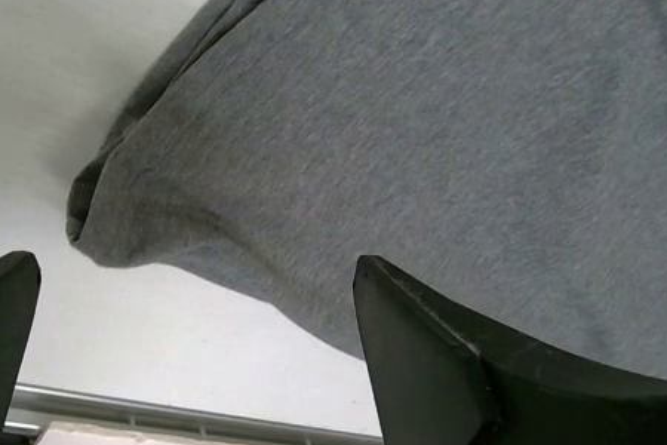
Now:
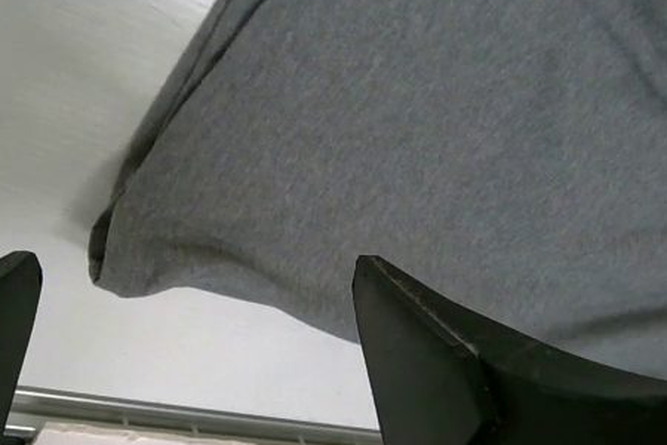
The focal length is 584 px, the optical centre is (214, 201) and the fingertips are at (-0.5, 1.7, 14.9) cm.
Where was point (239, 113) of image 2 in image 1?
[270, 70]
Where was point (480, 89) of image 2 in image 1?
[527, 93]
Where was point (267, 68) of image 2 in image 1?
[313, 23]
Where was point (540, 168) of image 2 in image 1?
[570, 195]
